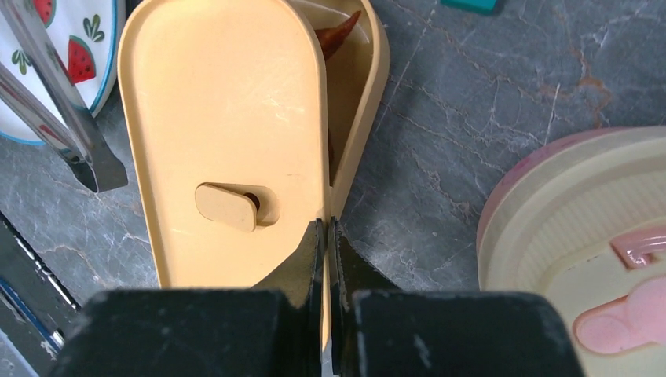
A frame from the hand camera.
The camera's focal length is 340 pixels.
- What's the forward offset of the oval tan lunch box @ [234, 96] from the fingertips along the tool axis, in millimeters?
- 43 mm forward.
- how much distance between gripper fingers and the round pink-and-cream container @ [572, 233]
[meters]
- roughly 0.093 m
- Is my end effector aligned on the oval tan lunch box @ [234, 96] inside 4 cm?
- no
